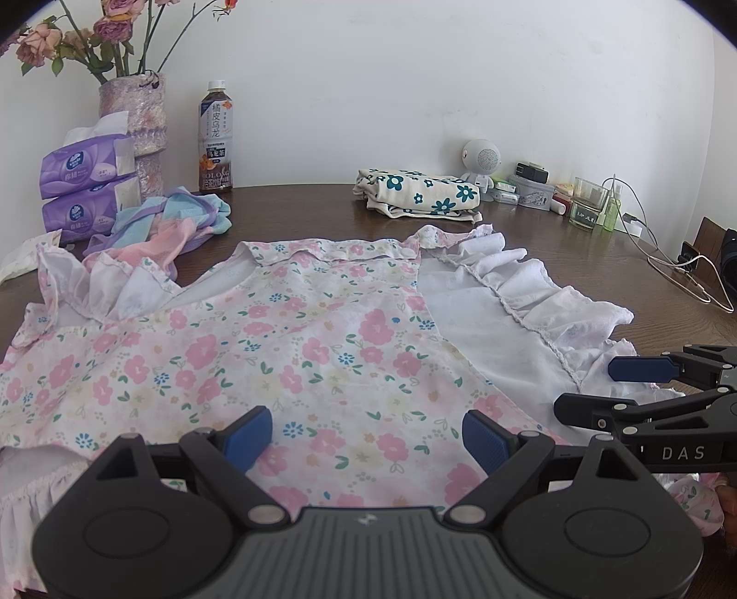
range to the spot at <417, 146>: 63.3 cm.
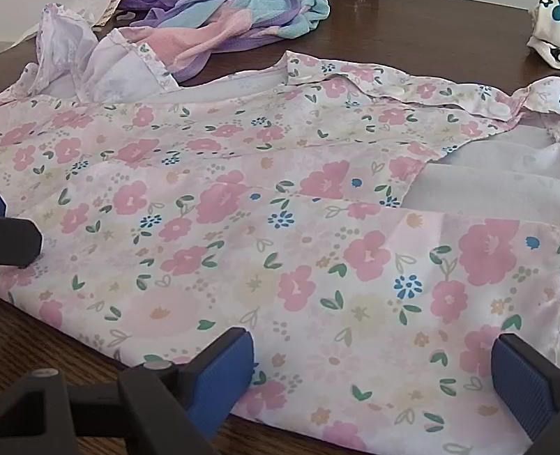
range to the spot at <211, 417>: 11.5 cm.
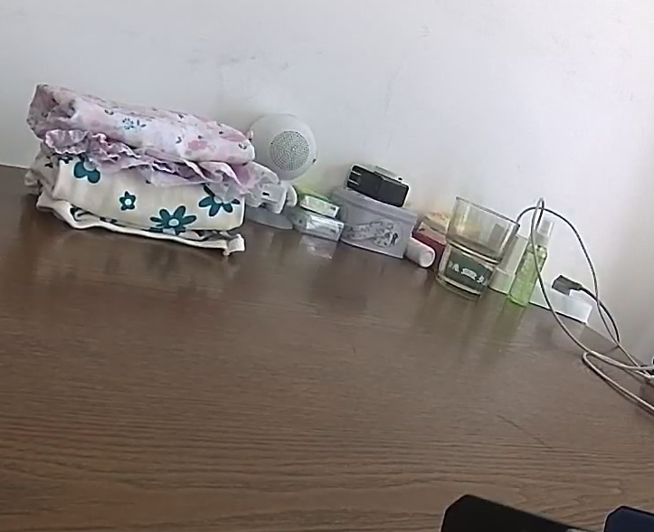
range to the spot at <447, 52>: 91.5 cm.
